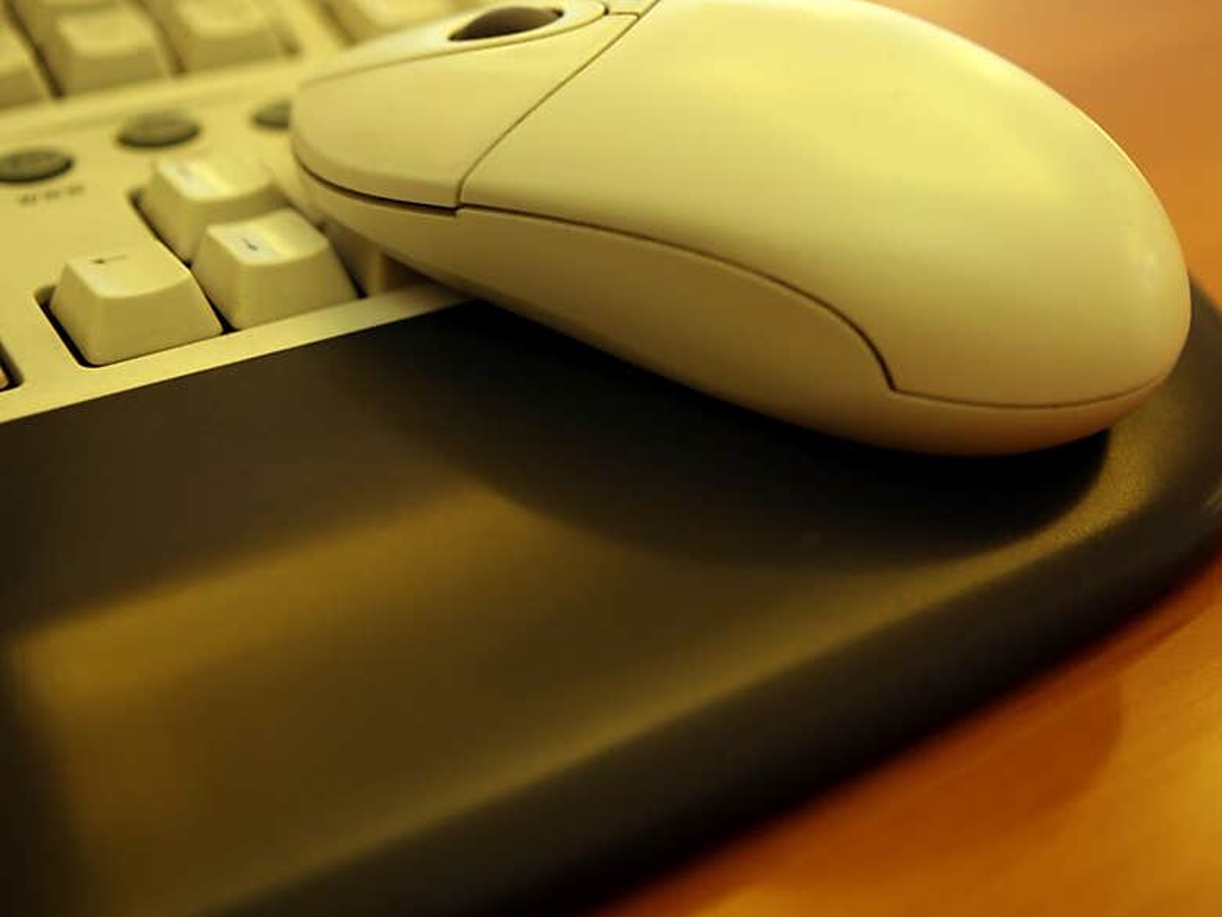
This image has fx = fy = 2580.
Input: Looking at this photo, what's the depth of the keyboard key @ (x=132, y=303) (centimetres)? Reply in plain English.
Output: Around 29.7 cm.
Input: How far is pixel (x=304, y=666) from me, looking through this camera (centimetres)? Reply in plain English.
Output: 26.0 cm, roughly.
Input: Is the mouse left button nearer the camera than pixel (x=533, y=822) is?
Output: No.
